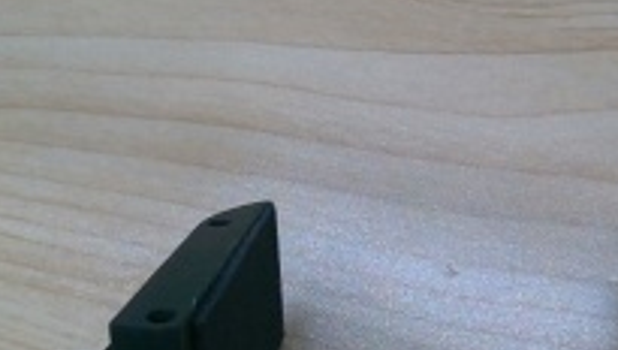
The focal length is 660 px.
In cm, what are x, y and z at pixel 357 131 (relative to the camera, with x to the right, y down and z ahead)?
(0.9, -0.8, 12.4)

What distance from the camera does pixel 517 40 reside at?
0.13m

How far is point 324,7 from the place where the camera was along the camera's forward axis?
0.14m

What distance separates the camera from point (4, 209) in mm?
125

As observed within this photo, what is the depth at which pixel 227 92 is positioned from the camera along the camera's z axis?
0.440 feet

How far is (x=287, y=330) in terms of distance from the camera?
4.10 inches

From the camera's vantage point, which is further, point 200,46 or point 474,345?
point 200,46

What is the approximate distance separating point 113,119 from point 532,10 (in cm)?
8.7

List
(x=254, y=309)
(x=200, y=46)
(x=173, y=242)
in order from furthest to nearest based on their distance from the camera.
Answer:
(x=200, y=46), (x=173, y=242), (x=254, y=309)

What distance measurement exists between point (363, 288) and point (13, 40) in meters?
0.09

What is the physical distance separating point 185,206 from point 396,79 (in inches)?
1.84

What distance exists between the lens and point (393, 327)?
0.10 meters

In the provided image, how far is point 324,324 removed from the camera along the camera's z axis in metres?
0.10

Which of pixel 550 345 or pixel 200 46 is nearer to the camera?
pixel 550 345

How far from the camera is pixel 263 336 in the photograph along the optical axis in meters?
0.09

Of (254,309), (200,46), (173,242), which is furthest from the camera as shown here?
(200,46)

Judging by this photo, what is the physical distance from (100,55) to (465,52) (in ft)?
0.24

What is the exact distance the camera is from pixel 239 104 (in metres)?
0.13

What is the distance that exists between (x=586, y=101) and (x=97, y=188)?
0.09 metres

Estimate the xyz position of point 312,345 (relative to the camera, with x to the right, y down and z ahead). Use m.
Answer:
(0.001, 0.027, 0.102)

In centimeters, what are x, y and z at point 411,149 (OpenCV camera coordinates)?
(1.9, -0.5, 12.0)

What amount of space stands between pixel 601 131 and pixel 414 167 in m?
0.04

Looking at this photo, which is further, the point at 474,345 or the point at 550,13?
the point at 550,13
